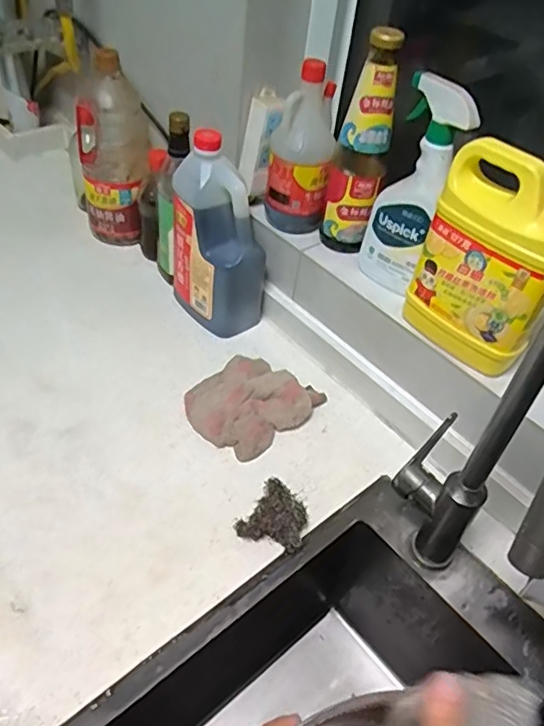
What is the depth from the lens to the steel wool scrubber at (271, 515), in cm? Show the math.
Opposite edges: (279, 479), (238, 536)
Actual size across the view ~ 7.8 cm
Size in the image = sqrt((279 - 238)**2 + (536 - 479)**2) = 70 px
Focal length ~ 580 px
Distance = focal length * actual size / size in the image = 580 * 7.8 / 70 = 64.6 cm
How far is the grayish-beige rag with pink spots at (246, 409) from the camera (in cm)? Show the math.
Opposite edges: (203, 439), (291, 373)
Actual size across the view ~ 14.1 cm
Size in the image = sqrt((291 - 203)**2 + (439 - 373)**2) = 110 px
Distance = focal length * actual size / size in the image = 580 * 14.1 / 110 = 74.3 cm
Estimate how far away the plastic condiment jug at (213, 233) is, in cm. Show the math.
Opposite edges: (217, 130), (220, 337)
Actual size across the view ~ 28.2 cm
Size in the image = sqrt((220 - 217)**2 + (337 - 130)**2) = 207 px
Distance = focal length * actual size / size in the image = 580 * 28.2 / 207 = 79.0 cm
